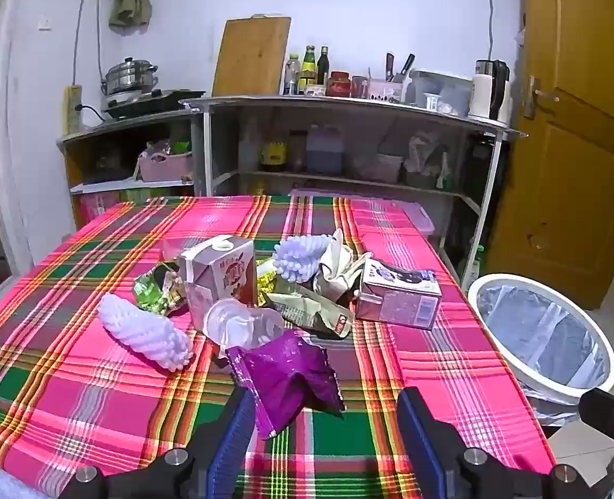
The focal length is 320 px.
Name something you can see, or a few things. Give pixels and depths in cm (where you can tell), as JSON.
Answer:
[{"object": "flat purple box", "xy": [398, 297], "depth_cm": 26.3}, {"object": "wooden door", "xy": [590, 100]}, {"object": "crumpled purple wrapper", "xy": [288, 383], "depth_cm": 17.2}, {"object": "plaid tablecloth", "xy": [70, 362], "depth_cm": 21.0}, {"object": "clear plastic cup", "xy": [241, 326]}, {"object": "green snack packet", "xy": [154, 292], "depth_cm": 28.2}]

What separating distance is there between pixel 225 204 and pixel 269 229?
14.5 cm

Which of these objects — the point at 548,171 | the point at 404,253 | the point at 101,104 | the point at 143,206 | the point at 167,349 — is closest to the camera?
the point at 167,349

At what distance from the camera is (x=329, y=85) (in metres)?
1.261

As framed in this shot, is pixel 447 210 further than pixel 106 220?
Yes

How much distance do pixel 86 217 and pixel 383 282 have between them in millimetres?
1512

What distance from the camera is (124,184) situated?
3.852 ft

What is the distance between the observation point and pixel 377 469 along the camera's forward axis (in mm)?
146

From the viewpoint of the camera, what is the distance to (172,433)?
164 millimetres

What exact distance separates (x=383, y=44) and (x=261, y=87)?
1.892 feet

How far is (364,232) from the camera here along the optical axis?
0.467 metres

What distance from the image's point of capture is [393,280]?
276 mm

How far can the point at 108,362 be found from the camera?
21.6 centimetres

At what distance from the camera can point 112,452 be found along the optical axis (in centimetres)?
14.4

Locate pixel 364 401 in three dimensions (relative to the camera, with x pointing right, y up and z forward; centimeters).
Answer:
(3.8, -10.0, 19.5)

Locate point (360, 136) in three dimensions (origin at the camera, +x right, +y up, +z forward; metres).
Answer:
(0.234, 0.522, 1.401)

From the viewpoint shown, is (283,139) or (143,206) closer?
(143,206)

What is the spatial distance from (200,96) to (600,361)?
1.580 metres
